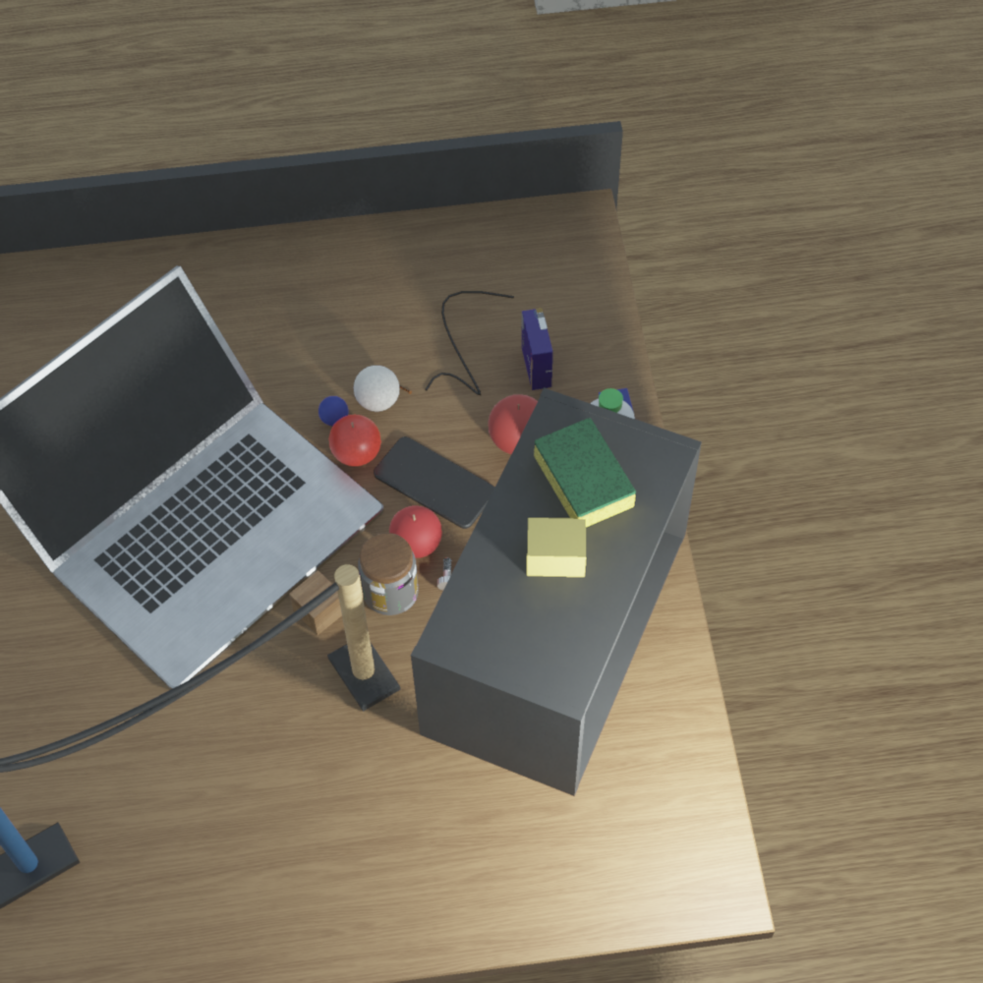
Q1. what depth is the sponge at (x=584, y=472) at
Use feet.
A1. 6.3 feet.

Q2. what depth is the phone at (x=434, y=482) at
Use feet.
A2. 7.2 feet.

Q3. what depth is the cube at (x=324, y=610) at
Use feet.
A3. 6.7 feet.

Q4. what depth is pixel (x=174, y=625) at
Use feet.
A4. 6.8 feet.

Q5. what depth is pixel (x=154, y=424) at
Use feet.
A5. 7.1 feet.

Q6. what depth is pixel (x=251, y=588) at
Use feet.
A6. 6.9 feet.

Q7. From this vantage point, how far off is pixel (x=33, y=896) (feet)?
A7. 6.3 feet.

